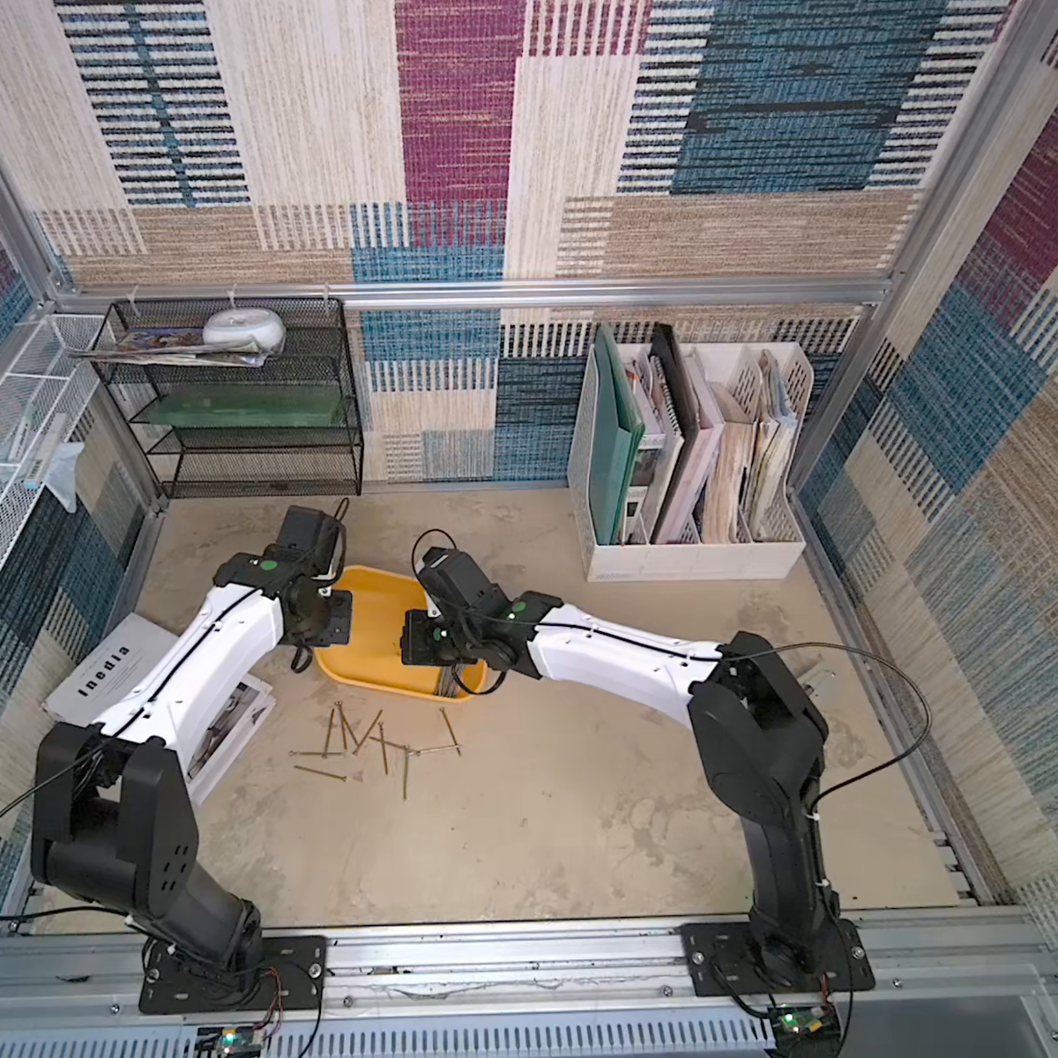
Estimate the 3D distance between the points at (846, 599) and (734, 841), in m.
0.499
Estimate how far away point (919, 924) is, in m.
0.785
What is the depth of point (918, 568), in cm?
95.4
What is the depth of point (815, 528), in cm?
120.6
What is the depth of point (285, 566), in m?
0.626
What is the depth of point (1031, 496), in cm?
75.9
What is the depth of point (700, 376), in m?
1.005
